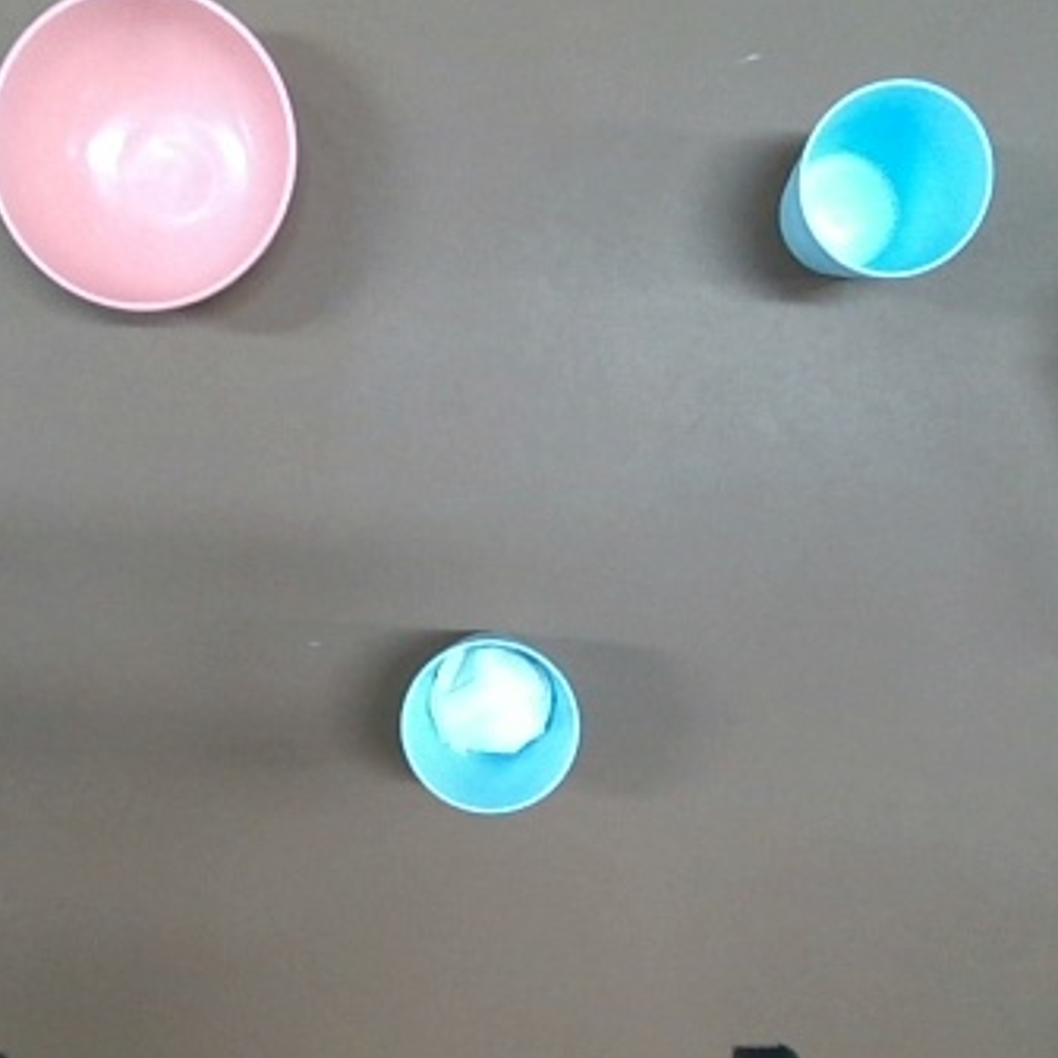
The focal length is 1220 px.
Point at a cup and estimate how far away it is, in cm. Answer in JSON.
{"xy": [895, 174], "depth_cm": 54.6}
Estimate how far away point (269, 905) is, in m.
0.63
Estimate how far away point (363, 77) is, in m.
0.56
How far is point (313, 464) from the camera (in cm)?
59.1
